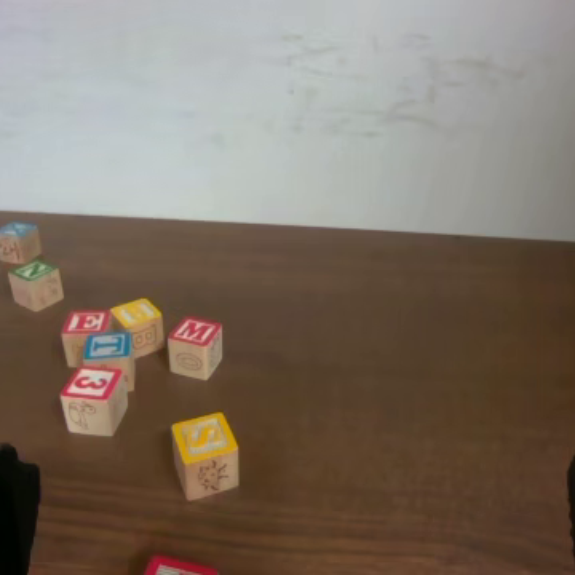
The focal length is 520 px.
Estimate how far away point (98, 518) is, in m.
0.275
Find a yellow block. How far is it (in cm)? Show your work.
Position in the image: (205, 440)
Edges: (177, 445), (230, 431)
Apparent size = √((230 - 177)² + (445 - 431)²) = 55 px
Actual size ≈ 2.9 cm
Depth = focal length × actual size / apparent size = 520 × 2.9 / 55 = 27.4 cm
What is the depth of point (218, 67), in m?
0.542
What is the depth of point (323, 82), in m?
0.544
